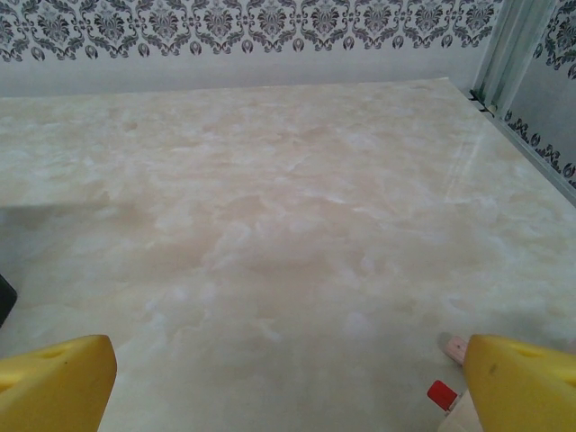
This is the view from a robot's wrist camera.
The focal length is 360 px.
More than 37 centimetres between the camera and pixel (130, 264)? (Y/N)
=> N
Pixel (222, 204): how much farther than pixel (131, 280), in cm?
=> 5.1 centimetres
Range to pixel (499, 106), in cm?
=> 44.3 centimetres
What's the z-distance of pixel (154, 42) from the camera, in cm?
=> 40.2 centimetres
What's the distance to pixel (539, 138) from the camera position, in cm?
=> 40.0 centimetres
